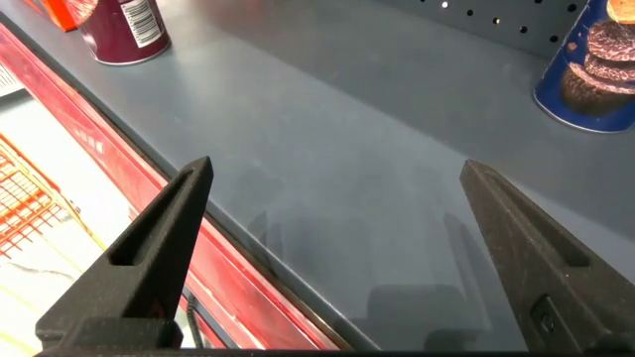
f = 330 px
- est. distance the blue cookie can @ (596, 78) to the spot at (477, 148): 3.9 inches
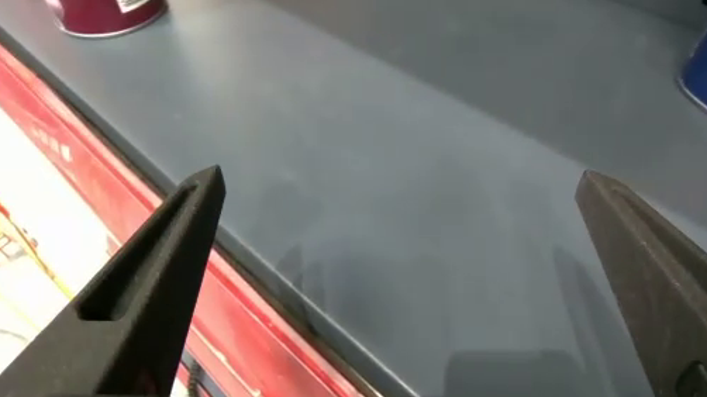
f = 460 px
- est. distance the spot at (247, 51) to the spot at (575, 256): 9.3 inches
